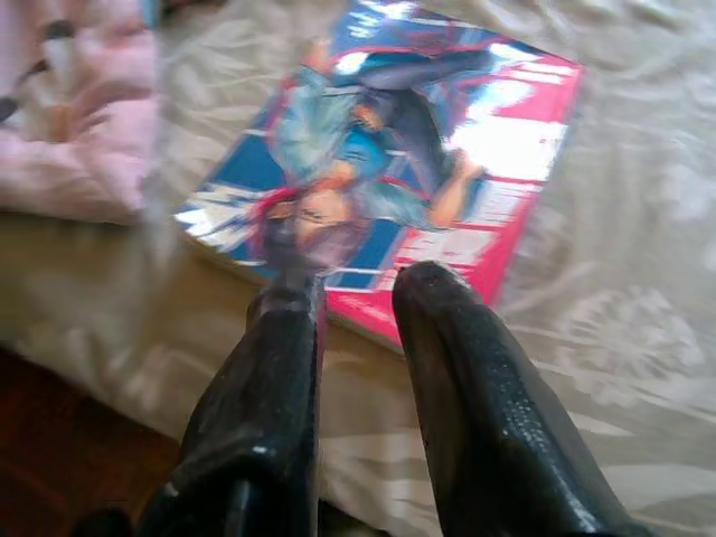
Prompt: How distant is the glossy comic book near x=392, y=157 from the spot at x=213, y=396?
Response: 8 inches

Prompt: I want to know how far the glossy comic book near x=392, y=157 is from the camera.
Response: 9 inches

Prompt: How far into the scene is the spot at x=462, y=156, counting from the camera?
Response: 9 inches

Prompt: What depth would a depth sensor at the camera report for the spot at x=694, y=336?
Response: 8 inches

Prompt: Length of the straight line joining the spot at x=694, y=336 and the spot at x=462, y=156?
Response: 6 inches

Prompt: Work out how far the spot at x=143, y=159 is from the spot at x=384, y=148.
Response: 5 inches

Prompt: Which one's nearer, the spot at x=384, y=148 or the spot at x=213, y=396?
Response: the spot at x=213, y=396

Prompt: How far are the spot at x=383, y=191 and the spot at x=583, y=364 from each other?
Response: 5 inches

